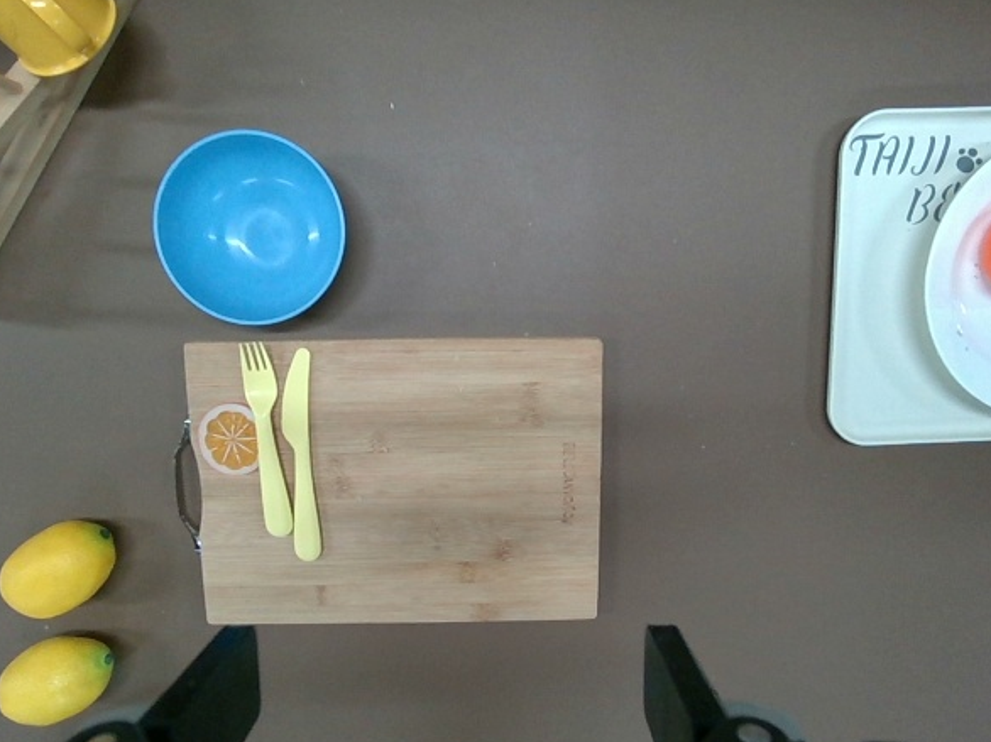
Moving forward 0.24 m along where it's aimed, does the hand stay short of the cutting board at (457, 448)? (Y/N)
Y
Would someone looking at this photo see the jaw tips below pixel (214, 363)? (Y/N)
Y
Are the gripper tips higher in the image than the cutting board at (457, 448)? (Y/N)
N
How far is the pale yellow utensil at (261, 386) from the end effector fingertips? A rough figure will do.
39 cm
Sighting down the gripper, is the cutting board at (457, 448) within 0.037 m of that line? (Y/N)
Y
